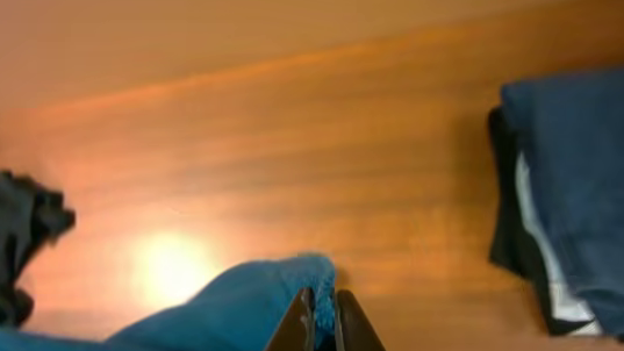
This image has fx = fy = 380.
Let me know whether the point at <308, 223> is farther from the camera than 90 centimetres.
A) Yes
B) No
B)
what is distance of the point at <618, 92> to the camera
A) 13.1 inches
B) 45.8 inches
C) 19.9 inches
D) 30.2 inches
A)
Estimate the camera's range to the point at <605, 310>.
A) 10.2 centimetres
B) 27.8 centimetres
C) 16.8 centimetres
B)
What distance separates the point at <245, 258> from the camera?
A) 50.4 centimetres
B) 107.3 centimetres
A)
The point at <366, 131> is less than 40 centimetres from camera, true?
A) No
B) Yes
A)
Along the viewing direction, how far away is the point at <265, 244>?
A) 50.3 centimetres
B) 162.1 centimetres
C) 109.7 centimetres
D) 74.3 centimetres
A)
